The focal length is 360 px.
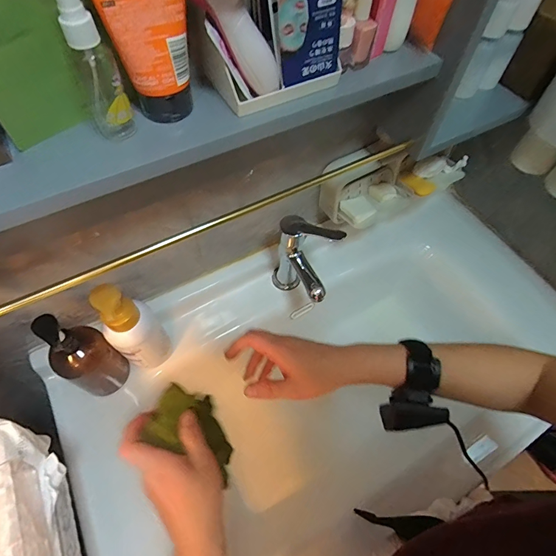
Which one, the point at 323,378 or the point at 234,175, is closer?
the point at 323,378

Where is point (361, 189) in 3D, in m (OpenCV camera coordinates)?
(0.148, -0.158, 0.645)

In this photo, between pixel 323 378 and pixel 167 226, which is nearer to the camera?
pixel 323 378

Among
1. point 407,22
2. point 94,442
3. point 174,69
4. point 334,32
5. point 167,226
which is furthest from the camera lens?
point 94,442

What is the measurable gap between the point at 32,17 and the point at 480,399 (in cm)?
52.4

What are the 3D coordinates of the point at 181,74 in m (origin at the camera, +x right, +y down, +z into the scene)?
(-0.084, -0.177, 0.314)

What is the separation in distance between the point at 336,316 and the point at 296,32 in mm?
537

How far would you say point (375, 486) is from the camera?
2.022 ft

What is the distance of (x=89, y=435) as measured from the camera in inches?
22.36

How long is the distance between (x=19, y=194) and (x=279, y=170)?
365 mm

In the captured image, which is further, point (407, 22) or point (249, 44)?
point (407, 22)

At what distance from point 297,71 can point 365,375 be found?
31.9cm

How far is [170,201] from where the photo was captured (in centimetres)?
49.4

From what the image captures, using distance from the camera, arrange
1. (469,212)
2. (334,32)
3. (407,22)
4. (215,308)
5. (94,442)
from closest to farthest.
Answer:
(334,32)
(407,22)
(94,442)
(215,308)
(469,212)

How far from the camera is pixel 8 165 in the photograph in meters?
0.31

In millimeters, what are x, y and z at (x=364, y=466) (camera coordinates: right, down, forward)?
(150, 329, 632)

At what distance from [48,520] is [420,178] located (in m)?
0.69

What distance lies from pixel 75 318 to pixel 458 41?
0.66 m

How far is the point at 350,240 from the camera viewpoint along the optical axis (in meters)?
0.70

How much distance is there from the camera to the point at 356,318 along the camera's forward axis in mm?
754

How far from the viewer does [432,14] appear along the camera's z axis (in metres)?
0.38

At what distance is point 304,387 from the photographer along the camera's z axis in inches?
15.61

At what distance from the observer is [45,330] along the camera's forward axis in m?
0.43
